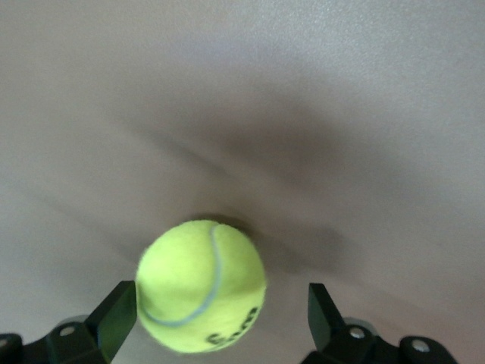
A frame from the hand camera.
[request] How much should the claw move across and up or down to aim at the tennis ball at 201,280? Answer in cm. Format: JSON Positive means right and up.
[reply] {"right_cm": -0.9, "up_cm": 1.8}
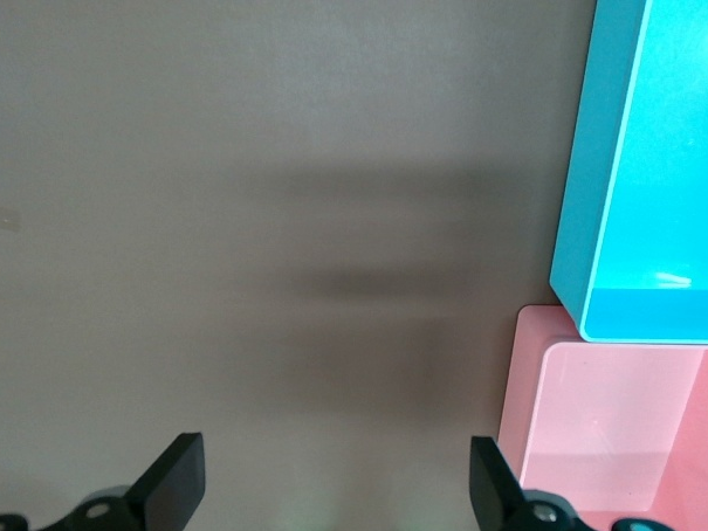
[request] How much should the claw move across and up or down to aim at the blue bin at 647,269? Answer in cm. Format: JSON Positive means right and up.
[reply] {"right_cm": 30.9, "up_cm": 3.7}
